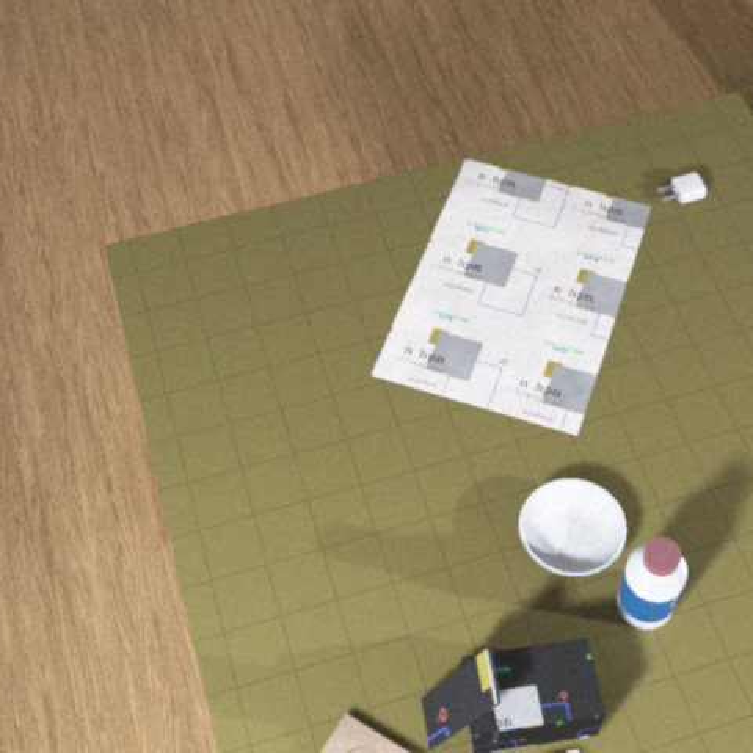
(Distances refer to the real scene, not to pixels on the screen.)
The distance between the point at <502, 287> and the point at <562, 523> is 272 millimetres.
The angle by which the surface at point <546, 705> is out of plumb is 90 deg.
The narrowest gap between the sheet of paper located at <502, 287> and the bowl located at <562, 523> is 65 millimetres.
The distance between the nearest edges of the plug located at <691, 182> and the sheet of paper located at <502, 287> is 13 millimetres.
